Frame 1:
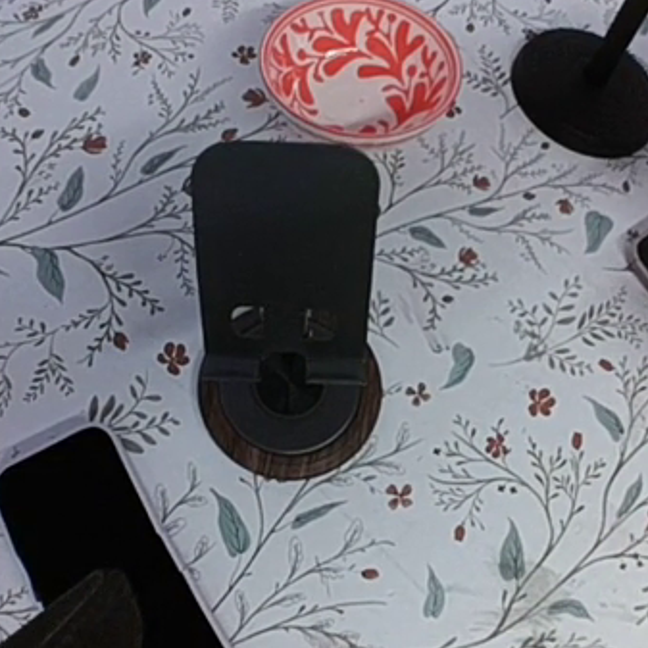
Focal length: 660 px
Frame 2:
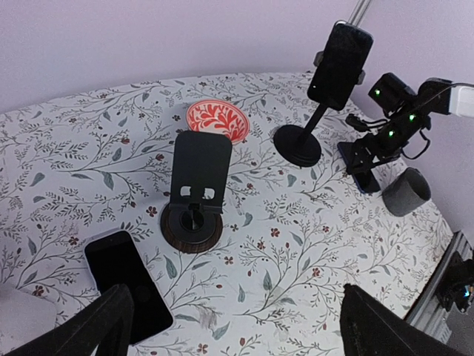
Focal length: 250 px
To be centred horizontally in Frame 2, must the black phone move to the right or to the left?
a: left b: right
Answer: b: right
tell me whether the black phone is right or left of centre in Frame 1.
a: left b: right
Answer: a: left
